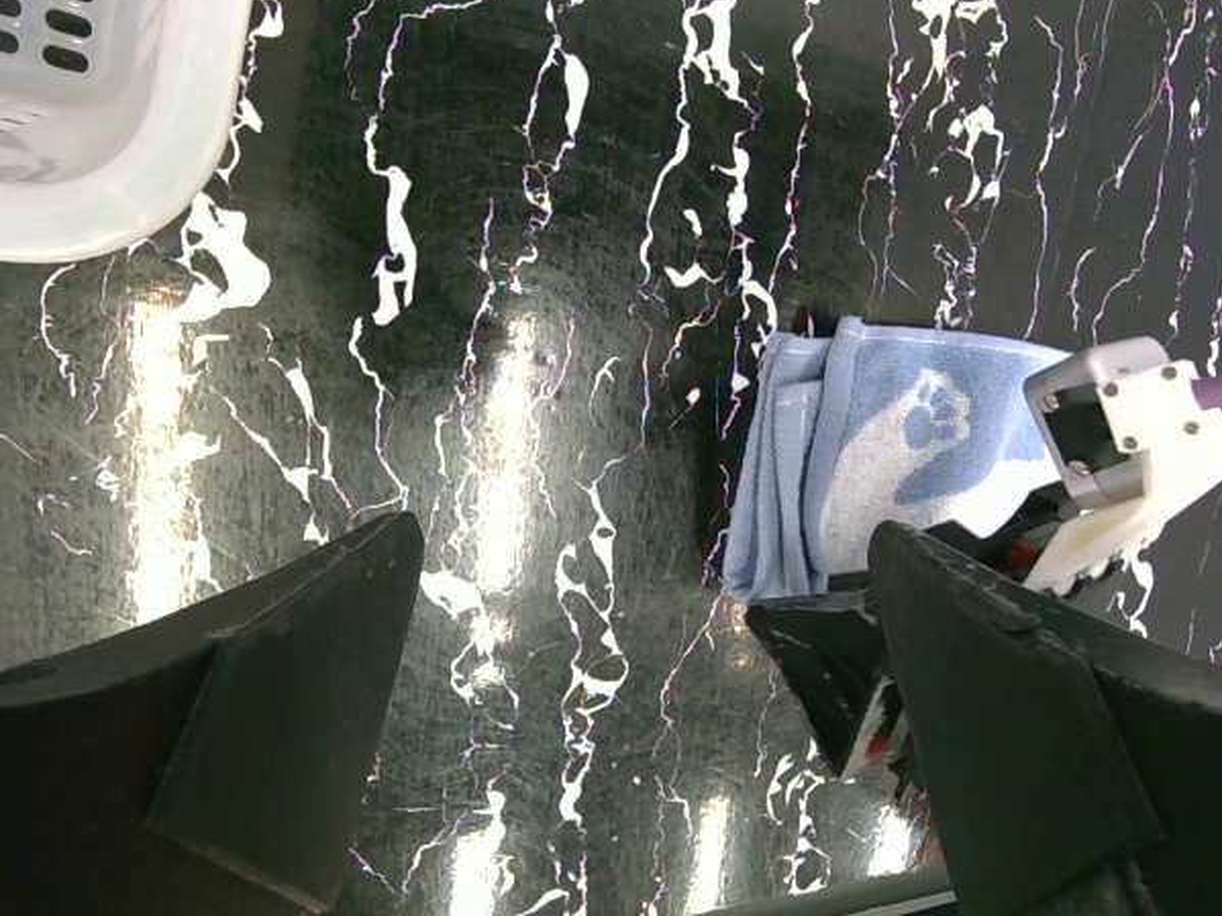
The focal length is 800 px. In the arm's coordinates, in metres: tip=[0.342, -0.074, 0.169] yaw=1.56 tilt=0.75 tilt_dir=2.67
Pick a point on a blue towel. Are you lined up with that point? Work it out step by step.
Blue towel: at (904, 425)
Spot straight below the gripper: (485, 400)
Offset right in the image ≈ 0.176 m
Offset up in the image ≈ -0.017 m
Image right, in the arm's axes = (cos(yaw), sin(yaw)) = (cos(1.56), sin(1.56)) = (0.011, 1.000)
Image up, in the arm's axes = (-sin(yaw), cos(yaw)) = (-1.000, 0.011)
Move = offset right × image right + offset up × image up = 0.176 × (0.011, 1.000) + (-0.017) × (-1.000, 0.011) = (0.019, 0.176) m
New position = tip + move = (0.342, -0.074) + (0.019, 0.176) = (0.361, 0.102) m
Distance to move = √(0.019² + 0.176²) = 0.177 m
Lined up (within 0.02 m)? 0.177 ≥ 0.02, so no
